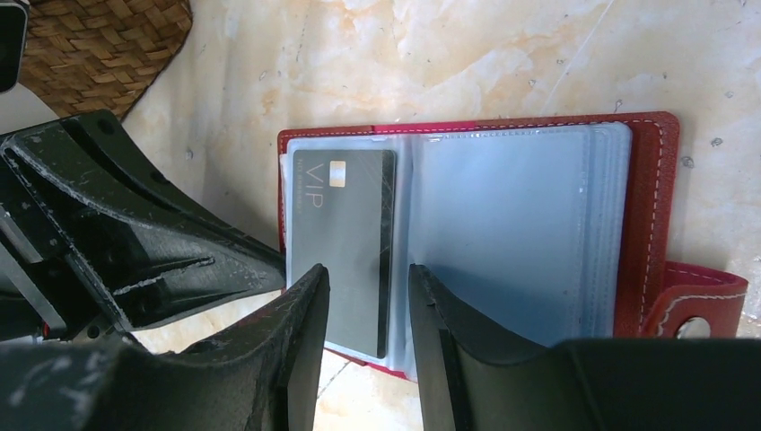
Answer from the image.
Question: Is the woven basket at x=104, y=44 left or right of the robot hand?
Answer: Left.

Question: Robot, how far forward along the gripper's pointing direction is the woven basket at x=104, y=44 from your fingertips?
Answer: 5.6 in.

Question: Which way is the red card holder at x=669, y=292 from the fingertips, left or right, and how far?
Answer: Right by 2.9 in.

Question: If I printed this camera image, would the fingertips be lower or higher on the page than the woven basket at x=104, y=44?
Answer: Lower.

